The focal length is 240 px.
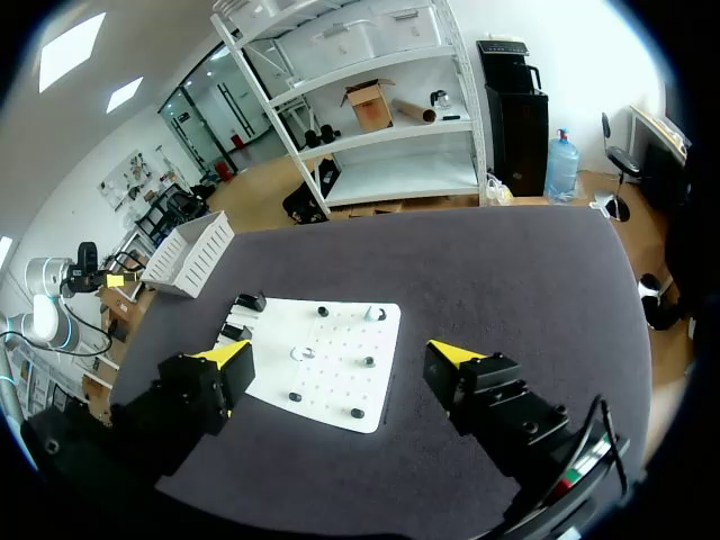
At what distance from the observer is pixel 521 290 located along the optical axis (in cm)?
23.3

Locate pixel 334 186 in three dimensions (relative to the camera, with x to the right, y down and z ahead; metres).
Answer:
(-0.090, -0.608, 1.830)

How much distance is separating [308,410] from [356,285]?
184 mm

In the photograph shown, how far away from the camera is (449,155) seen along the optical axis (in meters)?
1.547

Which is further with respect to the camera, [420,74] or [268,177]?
[268,177]

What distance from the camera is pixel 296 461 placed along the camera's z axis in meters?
0.200

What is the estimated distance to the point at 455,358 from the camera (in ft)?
0.261

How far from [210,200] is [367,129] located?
3587 mm

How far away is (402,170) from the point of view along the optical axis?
163.0cm

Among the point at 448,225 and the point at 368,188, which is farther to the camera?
the point at 368,188

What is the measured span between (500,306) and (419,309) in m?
0.102

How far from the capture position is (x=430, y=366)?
9.7 centimetres

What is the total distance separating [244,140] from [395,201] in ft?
11.262

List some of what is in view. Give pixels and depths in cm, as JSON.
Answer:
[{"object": "board", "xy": [338, 388], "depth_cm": 24.4}]

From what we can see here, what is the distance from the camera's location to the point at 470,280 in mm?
274

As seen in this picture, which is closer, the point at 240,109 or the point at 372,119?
the point at 372,119

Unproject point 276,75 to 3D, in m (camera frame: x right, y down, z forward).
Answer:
(-0.926, -2.478, 2.337)

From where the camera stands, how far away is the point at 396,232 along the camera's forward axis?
1.253ft
